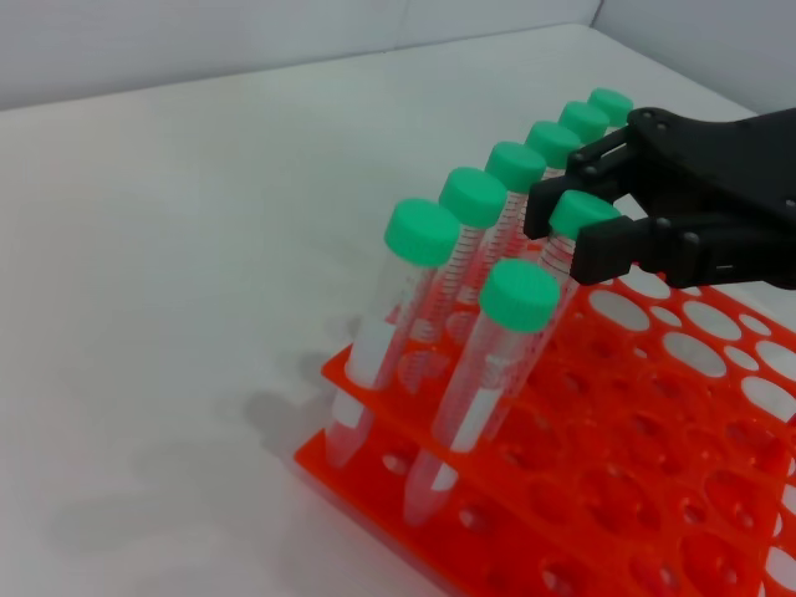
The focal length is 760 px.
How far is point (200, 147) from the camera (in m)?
0.431
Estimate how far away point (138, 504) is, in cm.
24.9
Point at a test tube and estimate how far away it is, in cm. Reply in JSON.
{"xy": [421, 233], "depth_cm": 20.9}
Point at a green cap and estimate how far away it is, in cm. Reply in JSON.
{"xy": [520, 295], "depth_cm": 20.1}
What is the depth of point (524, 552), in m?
0.265
